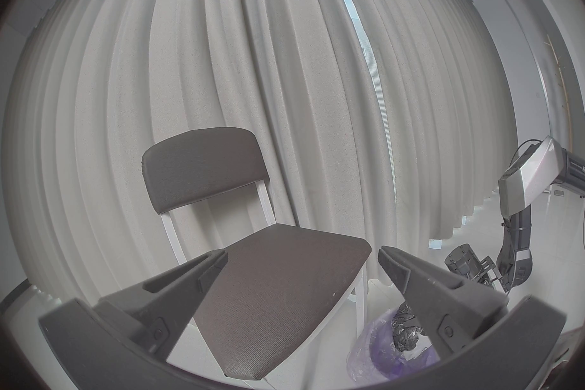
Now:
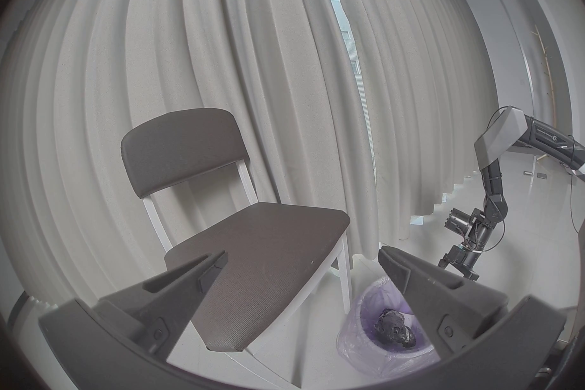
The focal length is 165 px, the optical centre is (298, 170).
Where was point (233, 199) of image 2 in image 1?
[250, 218]
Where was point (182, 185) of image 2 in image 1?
[201, 203]
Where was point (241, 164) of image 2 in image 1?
[261, 184]
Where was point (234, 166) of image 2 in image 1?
[254, 186]
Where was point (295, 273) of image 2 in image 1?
[316, 305]
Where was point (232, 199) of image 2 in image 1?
[249, 218]
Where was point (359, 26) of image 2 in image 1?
[380, 47]
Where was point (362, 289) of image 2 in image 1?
[376, 315]
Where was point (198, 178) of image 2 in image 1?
[217, 195]
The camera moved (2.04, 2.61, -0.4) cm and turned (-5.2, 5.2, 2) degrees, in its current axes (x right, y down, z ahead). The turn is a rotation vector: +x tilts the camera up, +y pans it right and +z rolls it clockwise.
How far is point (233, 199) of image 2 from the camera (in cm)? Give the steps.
Match in image 1: (250, 218)
Lens distortion: small
With the camera's turn undone = (250, 218) rotated by (5.2, -5.2, -2) degrees = (236, 205)
Disparity in y = 205 − 199 = 6 px, too small to triangulate
Estimated depth ≈ 65.0 cm
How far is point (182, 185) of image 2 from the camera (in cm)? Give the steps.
Match in image 1: (201, 203)
Lens distortion: too large to triangulate
Estimated depth ≈ 51.2 cm
